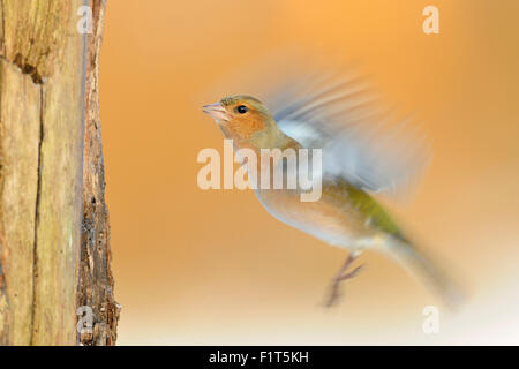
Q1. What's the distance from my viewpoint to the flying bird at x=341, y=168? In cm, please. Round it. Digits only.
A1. 44

